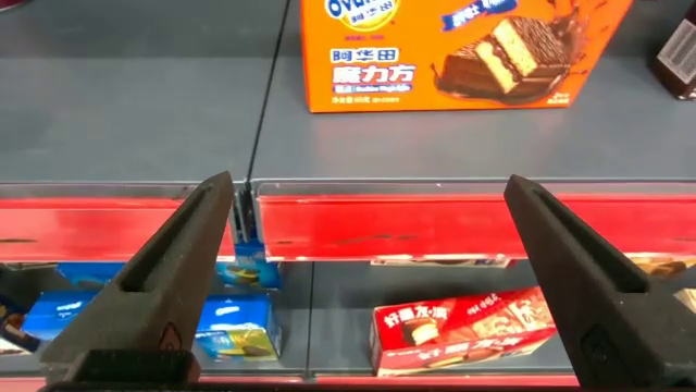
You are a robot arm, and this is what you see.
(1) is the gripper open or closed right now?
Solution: Open
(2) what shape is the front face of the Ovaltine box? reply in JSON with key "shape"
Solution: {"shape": "rectangle"}
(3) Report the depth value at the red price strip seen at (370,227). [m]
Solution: roughly 0.199 m
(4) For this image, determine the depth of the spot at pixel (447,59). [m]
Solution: roughly 0.204 m
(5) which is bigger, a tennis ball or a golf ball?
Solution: A tennis ball
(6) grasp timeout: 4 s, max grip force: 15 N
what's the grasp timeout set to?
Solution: The grasp timeout is set to 4 s.
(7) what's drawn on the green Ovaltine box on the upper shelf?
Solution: The box is orange, with a chocolate-coated cake on it
